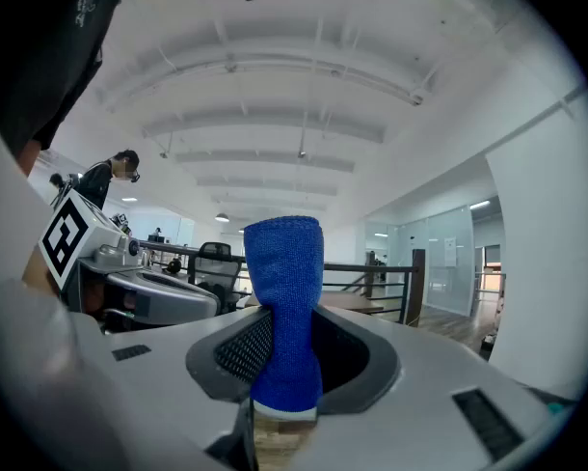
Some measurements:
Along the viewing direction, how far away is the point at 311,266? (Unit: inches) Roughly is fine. 4 inches
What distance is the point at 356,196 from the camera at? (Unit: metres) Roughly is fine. 3.86 metres
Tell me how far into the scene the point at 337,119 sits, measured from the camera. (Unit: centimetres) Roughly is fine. 232 centimetres
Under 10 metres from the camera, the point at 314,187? yes
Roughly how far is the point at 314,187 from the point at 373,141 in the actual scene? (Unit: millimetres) 2884 millimetres
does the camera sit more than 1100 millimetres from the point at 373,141 yes
